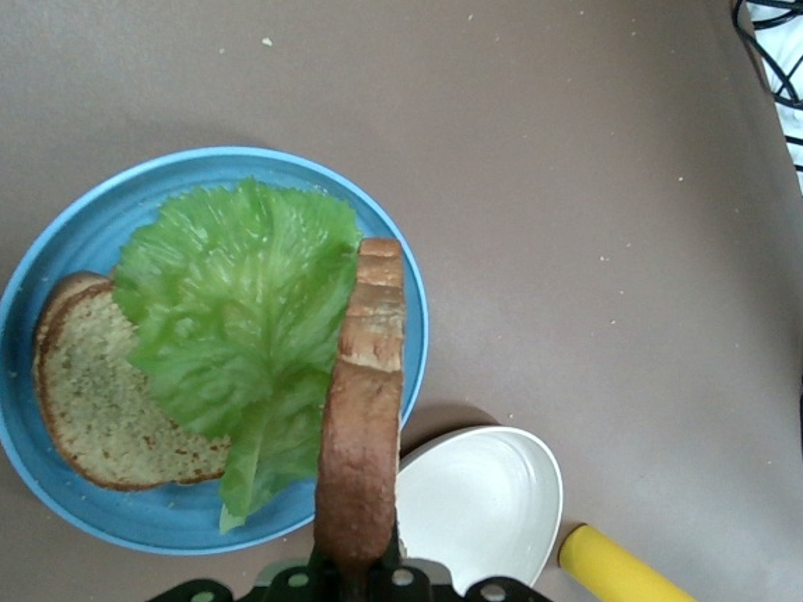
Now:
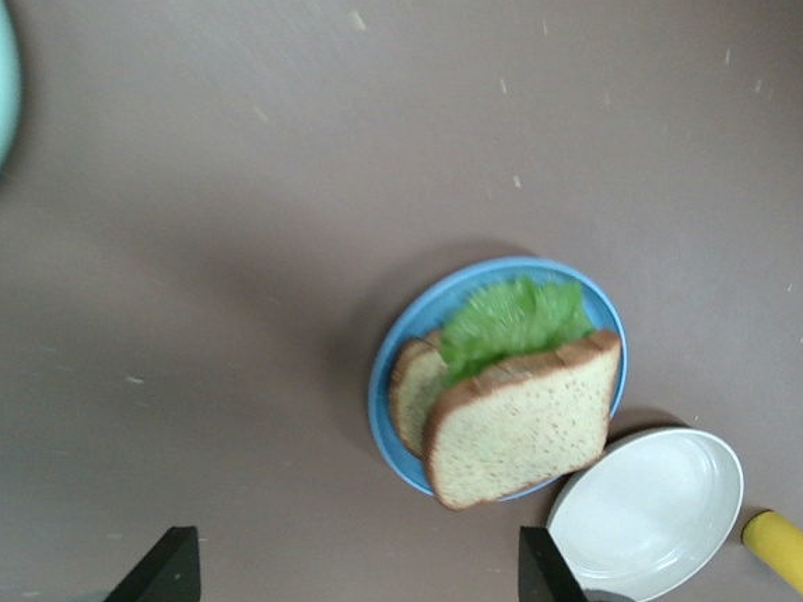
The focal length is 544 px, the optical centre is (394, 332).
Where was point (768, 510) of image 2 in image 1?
[583, 524]
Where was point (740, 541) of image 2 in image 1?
[557, 563]
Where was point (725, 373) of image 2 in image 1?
[539, 358]
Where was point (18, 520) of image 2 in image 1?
out of view
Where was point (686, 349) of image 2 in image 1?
[497, 325]
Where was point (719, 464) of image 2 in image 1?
[537, 470]
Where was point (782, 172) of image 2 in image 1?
[592, 113]
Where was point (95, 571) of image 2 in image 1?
out of view
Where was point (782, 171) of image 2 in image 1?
[592, 111]
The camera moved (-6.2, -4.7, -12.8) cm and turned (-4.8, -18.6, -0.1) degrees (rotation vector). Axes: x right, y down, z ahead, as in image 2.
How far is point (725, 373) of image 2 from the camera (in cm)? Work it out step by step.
Same point in image 1: (539, 358)
Lens distortion: small
Corrected for the turn = (539, 358) rotated by (4.8, 18.6, 0.1) degrees = (754, 313)
Parallax in y = 313 - 373 = -60 px
Pixels from centre = 313 - 332 = -19 px
Depth = (focal length × move down - pixels from centre × move ahead) / parallax = (544 × (-4.7) - (-19) × (-12.8)) / (-60) = (-2556.8 - 243.2) / (-60) = -2800 / (-60) = 46.7 cm
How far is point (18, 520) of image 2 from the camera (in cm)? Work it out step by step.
Same point in image 1: out of view, so can't triangulate
Depth ≈ 37.1 cm
